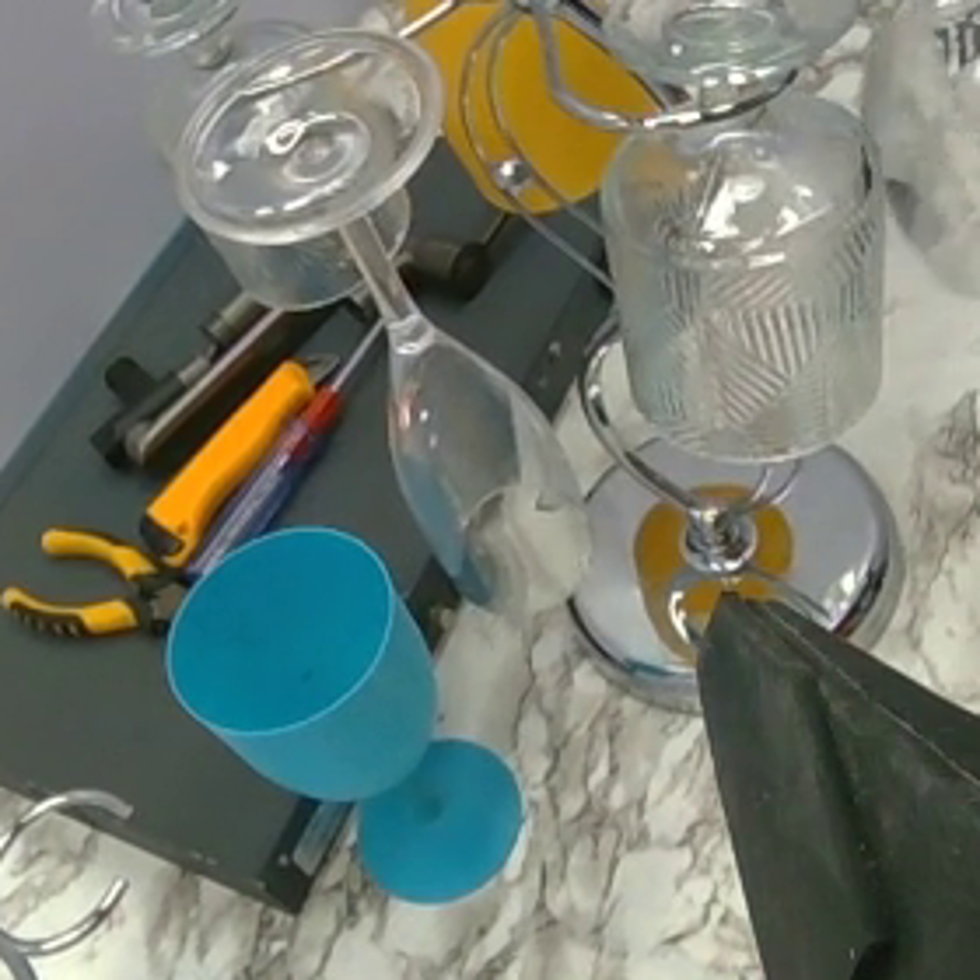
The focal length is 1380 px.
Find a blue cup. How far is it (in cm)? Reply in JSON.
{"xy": [299, 652], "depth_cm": 52.5}
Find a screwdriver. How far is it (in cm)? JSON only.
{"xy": [306, 421], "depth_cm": 68.9}
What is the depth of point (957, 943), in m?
0.091
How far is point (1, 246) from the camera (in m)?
0.800
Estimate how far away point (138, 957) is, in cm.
60.4
